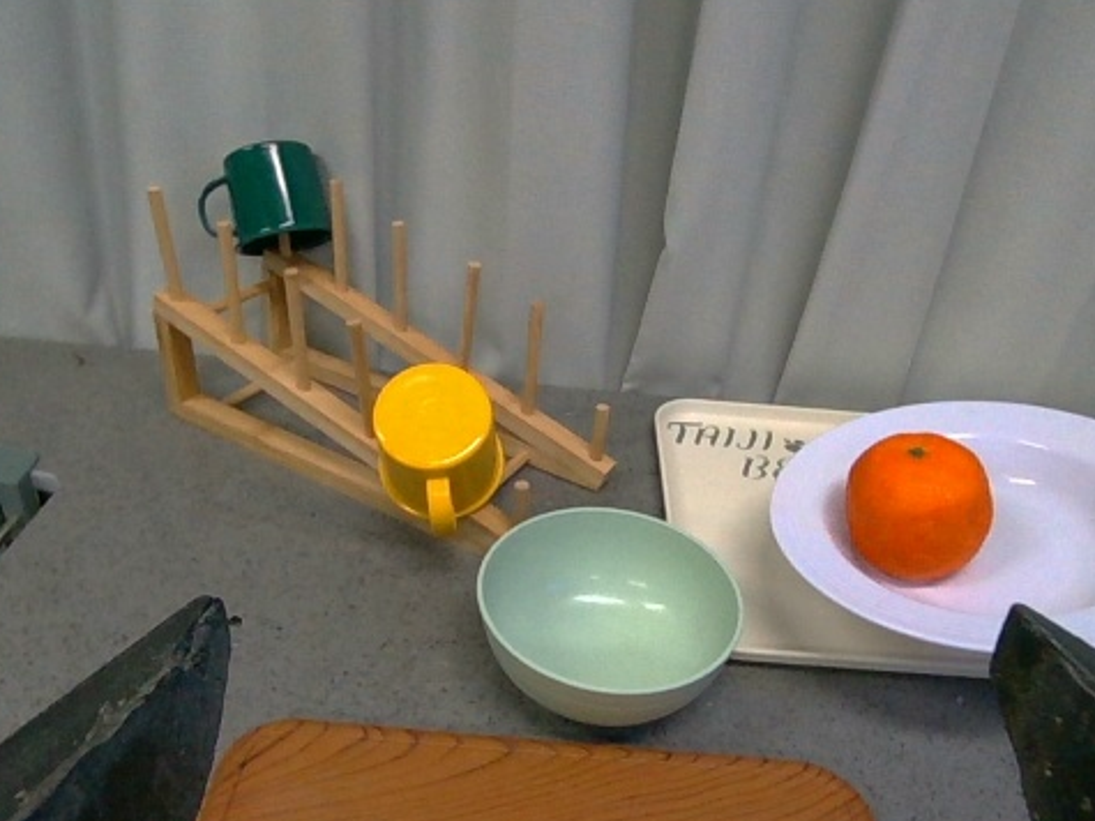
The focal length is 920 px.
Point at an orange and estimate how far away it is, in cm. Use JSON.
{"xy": [920, 508], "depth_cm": 48.8}
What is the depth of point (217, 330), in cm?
62.1
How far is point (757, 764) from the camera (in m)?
0.445
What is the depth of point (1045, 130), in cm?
62.8
